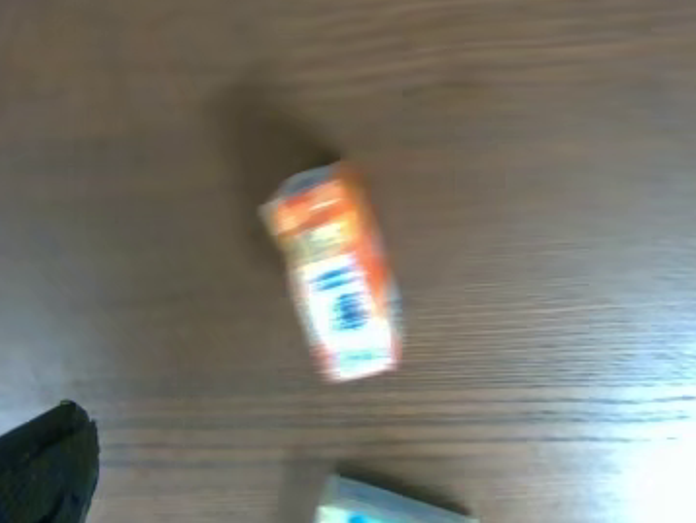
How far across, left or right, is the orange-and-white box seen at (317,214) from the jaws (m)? 0.028 m left
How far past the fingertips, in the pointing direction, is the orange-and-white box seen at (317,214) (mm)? 123 mm
